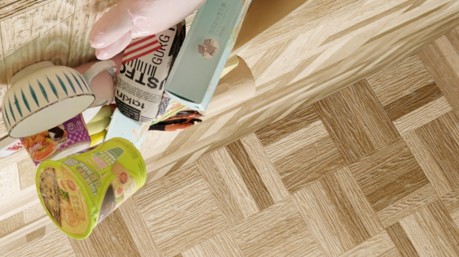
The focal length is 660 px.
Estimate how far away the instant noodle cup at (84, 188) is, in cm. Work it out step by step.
Edge pixels: (49, 216), (130, 141)
Actual size: about 14.9 cm
Apparent size = sqrt((130 - 49)^2 + (216 - 141)^2) = 110 px
Depth = focal length * actual size / apparent size = 660 * 14.9 / 110 = 89.4 cm
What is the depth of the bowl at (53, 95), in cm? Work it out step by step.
Edge pixels: (3, 118), (84, 77)
Actual size: about 11.4 cm
Apparent size = sqrt((84 - 3)^2 + (118 - 77)^2) = 91 px
Depth = focal length * actual size / apparent size = 660 * 11.4 / 91 = 82.7 cm
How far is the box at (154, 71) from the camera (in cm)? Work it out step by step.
Edge pixels: (175, 24), (151, 121)
Actual size: about 13.0 cm
Apparent size = sqrt((175 - 151)^2 + (121 - 24)^2) = 100 px
Depth = focal length * actual size / apparent size = 660 * 13.0 / 100 = 85.8 cm
